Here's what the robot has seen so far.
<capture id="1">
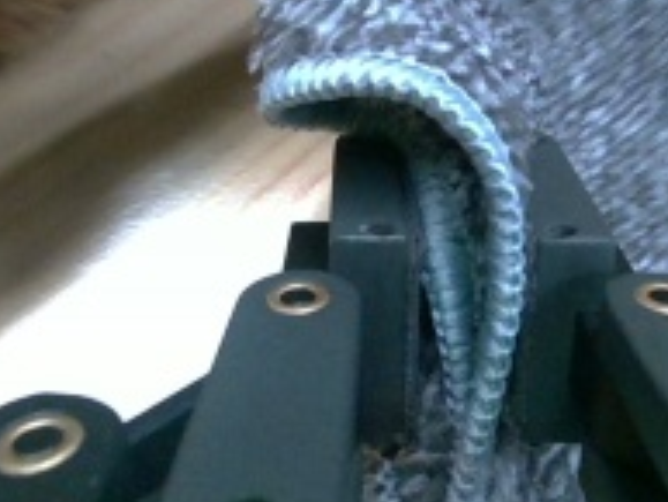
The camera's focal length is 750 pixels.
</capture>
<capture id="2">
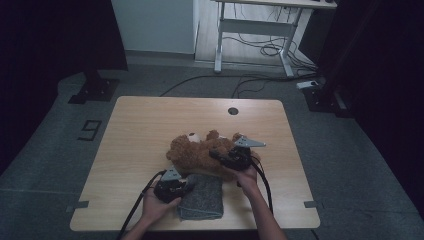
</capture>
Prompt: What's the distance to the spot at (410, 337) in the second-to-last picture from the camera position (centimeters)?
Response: 8.8 centimeters

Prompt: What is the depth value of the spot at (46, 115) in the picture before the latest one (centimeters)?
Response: 14.2 centimeters

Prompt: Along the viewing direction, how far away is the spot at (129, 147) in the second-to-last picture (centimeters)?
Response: 14.1 centimeters

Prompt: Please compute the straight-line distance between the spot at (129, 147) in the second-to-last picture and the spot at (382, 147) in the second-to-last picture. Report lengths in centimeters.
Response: 6.0 centimeters

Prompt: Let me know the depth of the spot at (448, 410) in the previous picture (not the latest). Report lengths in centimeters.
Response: 9.5 centimeters

